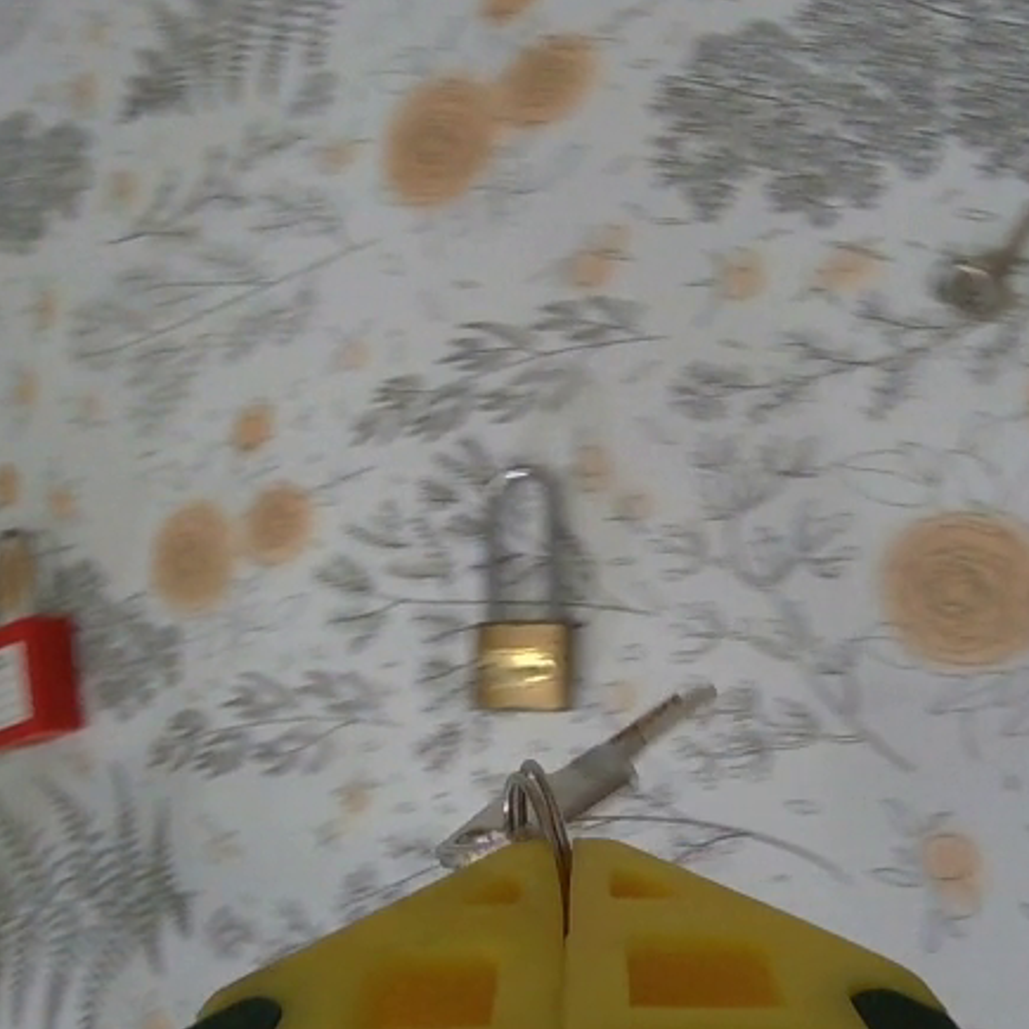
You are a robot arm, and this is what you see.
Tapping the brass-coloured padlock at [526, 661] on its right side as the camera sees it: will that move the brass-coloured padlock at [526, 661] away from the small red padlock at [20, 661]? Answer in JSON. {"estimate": "no"}
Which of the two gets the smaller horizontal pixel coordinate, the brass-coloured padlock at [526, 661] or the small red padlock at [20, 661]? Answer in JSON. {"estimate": "the small red padlock"}
